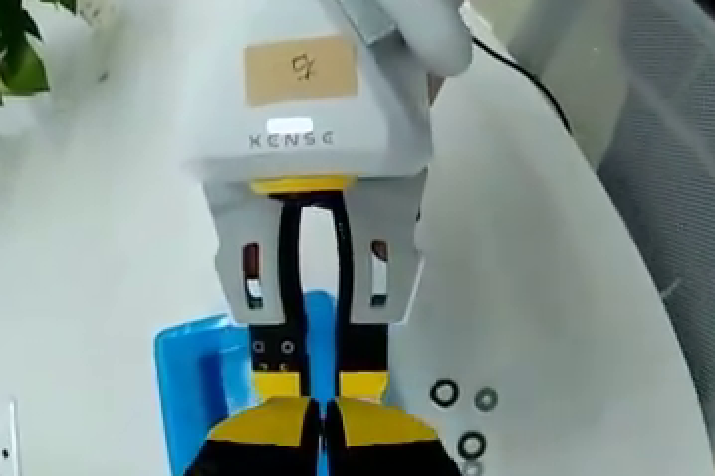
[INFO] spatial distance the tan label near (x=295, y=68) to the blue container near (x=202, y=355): 25 centimeters
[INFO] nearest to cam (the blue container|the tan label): The tan label
